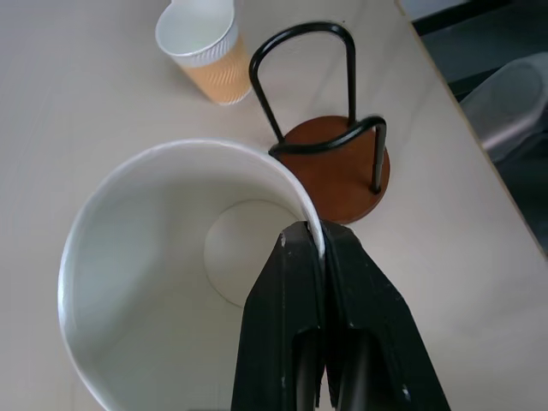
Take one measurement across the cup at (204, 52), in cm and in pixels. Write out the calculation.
Real size ≈ 6.0 cm
Edges: (175, 61), (242, 42)
Size in the image = √((242 − 175)² + (61 − 42)²) = 70 px
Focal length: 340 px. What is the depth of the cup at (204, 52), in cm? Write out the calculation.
Distance = focal length × real size / size in the image = 340 × 6.0 / 70 = 29.1 cm
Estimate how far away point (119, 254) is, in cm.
11.1
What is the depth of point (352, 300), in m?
0.063
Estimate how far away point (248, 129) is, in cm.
33.3
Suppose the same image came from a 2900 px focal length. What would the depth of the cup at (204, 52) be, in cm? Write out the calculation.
Distance = focal length × real size / size in the image = 2900 × 6.0 / 70 = 248.6 cm
